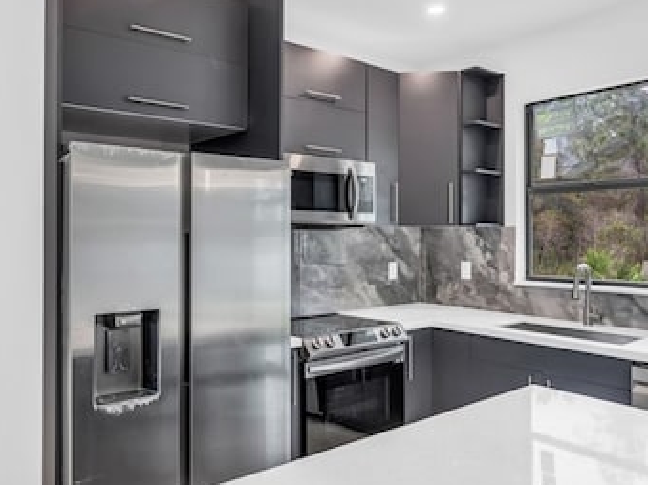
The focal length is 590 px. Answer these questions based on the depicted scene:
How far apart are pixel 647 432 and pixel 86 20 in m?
2.23

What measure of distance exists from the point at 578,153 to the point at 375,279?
1456 mm

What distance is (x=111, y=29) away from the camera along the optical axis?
225 cm

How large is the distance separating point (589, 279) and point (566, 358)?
2.14 ft

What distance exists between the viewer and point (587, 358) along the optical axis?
271cm

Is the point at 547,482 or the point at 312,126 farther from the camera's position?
the point at 312,126

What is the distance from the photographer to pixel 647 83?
3.10 metres

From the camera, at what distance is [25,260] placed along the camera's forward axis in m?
2.00

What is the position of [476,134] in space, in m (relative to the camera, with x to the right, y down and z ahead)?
(0.95, -0.67, 3.67)

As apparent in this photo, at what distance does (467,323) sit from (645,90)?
61.7 inches

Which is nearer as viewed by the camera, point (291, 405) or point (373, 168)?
point (291, 405)

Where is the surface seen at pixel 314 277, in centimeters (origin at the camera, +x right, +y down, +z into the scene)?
(-6, 21, 357)

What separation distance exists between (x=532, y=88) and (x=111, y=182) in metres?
2.65

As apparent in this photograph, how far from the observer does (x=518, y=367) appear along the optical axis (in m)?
2.97

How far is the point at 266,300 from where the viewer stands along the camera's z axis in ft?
7.82

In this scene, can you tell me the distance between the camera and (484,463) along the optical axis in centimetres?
121

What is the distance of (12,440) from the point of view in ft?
6.48

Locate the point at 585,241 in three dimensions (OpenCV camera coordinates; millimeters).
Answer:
(1506, -7, 3421)

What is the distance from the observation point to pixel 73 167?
1902 mm

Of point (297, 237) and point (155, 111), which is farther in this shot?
point (297, 237)

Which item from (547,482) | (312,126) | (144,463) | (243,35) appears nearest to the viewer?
(547,482)

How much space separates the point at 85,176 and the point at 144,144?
0.99 metres

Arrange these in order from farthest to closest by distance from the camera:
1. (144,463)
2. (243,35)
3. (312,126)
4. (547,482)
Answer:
(312,126)
(243,35)
(144,463)
(547,482)
